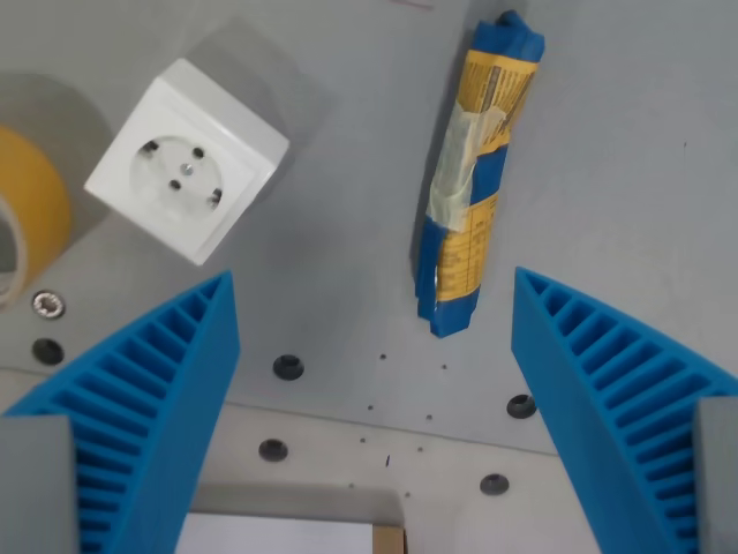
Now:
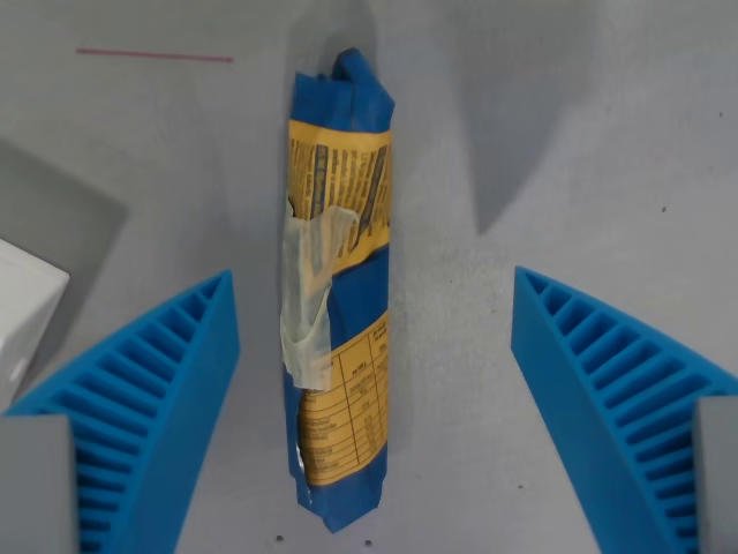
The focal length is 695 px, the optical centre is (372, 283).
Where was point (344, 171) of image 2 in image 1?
[507, 84]
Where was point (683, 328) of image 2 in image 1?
[684, 231]
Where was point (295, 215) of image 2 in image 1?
[467, 110]
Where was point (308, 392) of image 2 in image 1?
[449, 233]
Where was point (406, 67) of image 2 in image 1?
[541, 28]
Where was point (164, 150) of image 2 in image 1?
[373, 62]
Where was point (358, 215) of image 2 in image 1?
[505, 115]
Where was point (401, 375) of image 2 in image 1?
[492, 243]
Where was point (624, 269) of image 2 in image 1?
[653, 184]
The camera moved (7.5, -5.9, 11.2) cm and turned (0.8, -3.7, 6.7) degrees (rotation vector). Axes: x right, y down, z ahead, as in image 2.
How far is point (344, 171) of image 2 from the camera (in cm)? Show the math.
Same point in image 1: (507, 84)
Lens distortion: small
Without the rotation = (507, 84) rotated by (-0.8, 3.7, -6.7) degrees = (529, 75)
Disparity in x = 529 − 344 = 185 px
Pixels from centre = 529 − 372 = 157 px
Depth = (focal length × move right − pixels from centre × move ahead) ÷ disparity = (695 × 7.5 − 157 × 11.2) ÷ 185 = (5212.5 − 1758.4) ÷ 185 = 3454.1 ÷ 185 = 18.7 cm
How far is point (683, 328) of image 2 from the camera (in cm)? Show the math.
Same point in image 1: (684, 231)
Lens distortion: small
Without the rotation = (684, 231) rotated by (-0.8, 3.7, -6.7) degrees = (731, 199)
Disparity in y = 199 − 328 = -129 px
Pixels from centre = 199 − 283 = -84 px
Depth = (focal length × move down − pixels from centre × move ahead) ÷ disparity = (695 × (-5.9) − (-84) × 11.2) ÷ (-129) = (-4100.5 − (-940.8)) ÷ (-129) = -3159.7 ÷ (-129) = 24.5 cm
